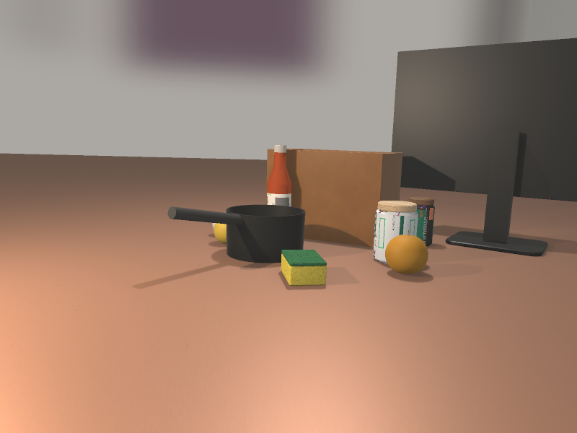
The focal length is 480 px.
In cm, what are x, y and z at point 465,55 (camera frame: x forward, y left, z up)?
(118.9, -44.1, 40.0)

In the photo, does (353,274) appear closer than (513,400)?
No

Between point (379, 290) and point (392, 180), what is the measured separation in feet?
1.514

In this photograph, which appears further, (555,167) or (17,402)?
(555,167)

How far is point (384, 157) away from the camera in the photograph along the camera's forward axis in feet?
3.617

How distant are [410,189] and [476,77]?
1.407m

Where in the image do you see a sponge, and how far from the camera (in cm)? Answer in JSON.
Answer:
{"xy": [304, 267], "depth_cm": 81.0}

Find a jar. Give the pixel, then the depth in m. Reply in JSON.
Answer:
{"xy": [393, 224], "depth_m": 0.958}

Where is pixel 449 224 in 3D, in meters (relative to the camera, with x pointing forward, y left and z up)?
(1.492, -0.504, -0.024)

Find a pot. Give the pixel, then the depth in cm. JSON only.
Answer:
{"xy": [254, 230], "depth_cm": 94.6}

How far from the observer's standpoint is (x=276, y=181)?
1.148 metres

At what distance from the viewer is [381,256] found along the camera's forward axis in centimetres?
98.1

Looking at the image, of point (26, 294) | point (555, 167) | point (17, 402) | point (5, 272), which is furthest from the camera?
point (555, 167)

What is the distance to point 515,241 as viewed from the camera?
1.202m

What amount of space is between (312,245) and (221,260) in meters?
0.251

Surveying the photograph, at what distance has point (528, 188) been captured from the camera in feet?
3.761

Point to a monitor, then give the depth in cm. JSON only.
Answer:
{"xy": [490, 128], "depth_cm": 117.8}

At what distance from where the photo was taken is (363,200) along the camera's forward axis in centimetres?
112.3

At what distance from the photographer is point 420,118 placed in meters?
1.270

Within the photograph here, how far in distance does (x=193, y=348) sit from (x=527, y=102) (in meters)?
0.977

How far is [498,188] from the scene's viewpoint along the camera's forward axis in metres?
1.158
